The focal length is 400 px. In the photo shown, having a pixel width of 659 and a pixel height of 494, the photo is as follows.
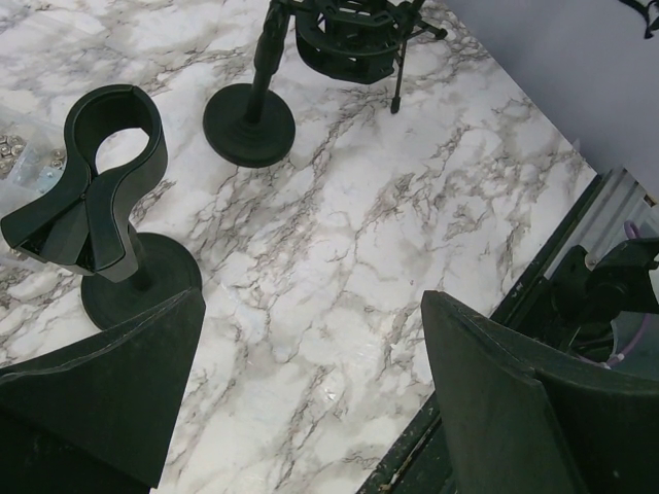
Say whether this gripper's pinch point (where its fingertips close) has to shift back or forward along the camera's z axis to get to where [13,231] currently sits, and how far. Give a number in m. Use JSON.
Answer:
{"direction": "forward", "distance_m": 0.030}

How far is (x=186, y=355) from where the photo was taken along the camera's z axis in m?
0.13

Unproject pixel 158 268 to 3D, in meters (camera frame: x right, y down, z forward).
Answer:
(-0.173, 0.016, 0.400)

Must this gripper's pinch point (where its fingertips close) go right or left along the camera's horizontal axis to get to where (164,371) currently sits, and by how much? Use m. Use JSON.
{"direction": "left", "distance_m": 0.041}

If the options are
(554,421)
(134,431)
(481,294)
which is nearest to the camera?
(554,421)

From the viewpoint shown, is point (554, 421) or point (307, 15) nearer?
point (554, 421)

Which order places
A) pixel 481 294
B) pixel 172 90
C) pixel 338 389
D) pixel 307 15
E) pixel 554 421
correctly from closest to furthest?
pixel 554 421 < pixel 307 15 < pixel 338 389 < pixel 172 90 < pixel 481 294

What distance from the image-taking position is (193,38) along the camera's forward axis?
19.84 inches

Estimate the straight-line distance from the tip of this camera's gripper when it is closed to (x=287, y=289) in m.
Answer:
0.31

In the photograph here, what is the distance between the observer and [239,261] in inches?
17.43

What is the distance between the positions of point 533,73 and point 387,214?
0.41 m

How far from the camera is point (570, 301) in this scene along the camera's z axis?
1.729 feet

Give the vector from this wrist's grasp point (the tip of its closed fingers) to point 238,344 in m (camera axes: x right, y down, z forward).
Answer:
(-0.091, 0.077, 0.269)

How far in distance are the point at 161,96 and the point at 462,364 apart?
481 millimetres

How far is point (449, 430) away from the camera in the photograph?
0.393 ft

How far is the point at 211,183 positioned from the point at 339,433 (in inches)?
12.14

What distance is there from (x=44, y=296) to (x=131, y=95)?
267 mm

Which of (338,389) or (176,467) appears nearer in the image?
(176,467)

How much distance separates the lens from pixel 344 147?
0.53m

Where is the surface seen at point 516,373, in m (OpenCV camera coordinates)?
(0.036, 0.024, 0.078)

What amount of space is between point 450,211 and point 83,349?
0.52m

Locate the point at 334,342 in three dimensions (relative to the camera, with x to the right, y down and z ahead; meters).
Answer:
(0.002, 0.101, 0.451)

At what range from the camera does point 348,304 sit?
1.540ft

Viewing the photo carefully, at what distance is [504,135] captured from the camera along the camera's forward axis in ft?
2.07

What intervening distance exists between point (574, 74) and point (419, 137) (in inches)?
11.87

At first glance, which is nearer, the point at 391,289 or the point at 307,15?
the point at 307,15

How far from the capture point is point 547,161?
64.6cm
